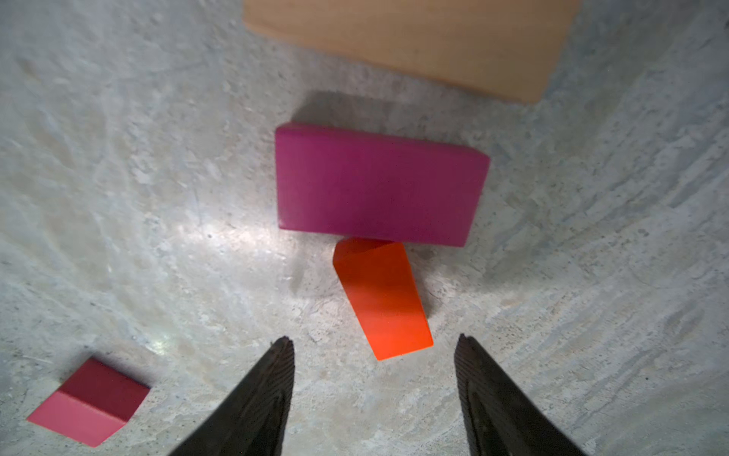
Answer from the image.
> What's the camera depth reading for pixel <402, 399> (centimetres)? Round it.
14
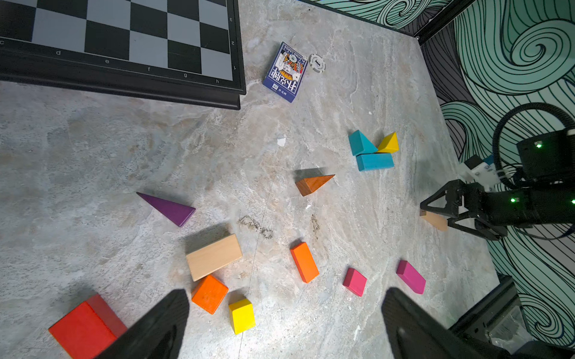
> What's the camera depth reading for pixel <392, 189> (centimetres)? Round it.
43
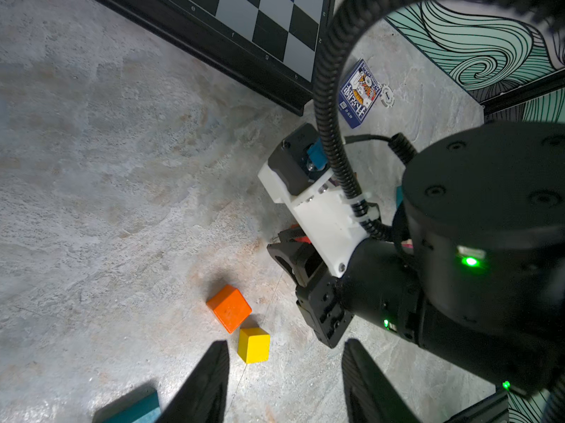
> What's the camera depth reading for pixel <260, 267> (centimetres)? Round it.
28
